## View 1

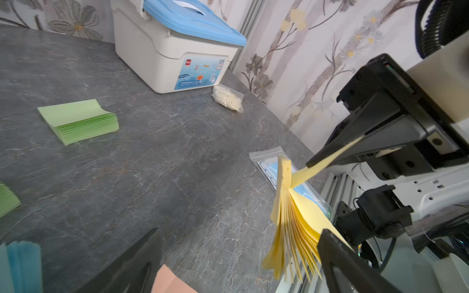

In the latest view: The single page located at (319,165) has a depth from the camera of 14.8 centimeters.
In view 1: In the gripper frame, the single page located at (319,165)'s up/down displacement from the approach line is 0.6 centimeters up.
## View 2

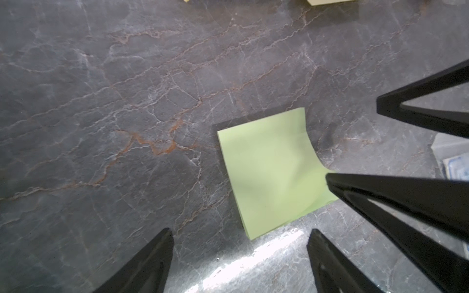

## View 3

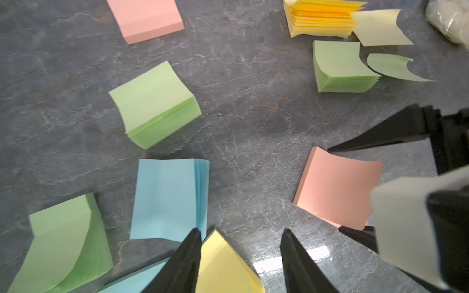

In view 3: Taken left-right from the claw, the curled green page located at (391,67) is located 25.2 centimeters right.
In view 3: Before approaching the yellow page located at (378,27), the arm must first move 23.7 centimeters right and 13.0 centimeters up.
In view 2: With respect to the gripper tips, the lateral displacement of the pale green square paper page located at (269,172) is 2.5 centimeters right.
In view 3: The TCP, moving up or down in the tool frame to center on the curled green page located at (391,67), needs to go 7.4 centimeters up.
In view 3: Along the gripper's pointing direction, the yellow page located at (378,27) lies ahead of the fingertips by 26.9 centimeters.
